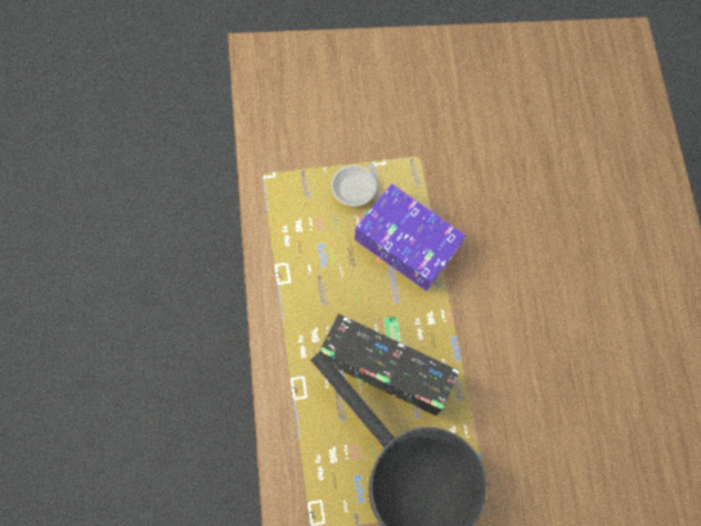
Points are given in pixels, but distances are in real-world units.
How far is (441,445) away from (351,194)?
45.1 centimetres

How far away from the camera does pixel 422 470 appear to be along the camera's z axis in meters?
1.185

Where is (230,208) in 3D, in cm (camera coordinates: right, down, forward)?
(-30.3, -13.7, 199.6)

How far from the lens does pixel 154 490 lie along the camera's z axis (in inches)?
69.48

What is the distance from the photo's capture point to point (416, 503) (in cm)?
116.8

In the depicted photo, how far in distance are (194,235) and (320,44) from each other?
714mm

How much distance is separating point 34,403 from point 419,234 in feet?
3.525

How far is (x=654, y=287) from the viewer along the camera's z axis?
4.273 ft

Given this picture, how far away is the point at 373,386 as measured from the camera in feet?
4.025

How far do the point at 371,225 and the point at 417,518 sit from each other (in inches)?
18.45

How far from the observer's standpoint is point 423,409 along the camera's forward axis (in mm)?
1212

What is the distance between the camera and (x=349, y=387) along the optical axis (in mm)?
1116

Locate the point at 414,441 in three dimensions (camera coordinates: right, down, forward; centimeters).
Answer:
(10.2, 28.2, 119.9)

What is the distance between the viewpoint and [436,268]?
1238 millimetres

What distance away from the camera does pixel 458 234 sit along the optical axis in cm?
125.9

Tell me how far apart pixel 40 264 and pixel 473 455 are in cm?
126.7

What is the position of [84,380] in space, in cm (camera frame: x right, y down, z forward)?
(-61.7, 27.4, 184.2)
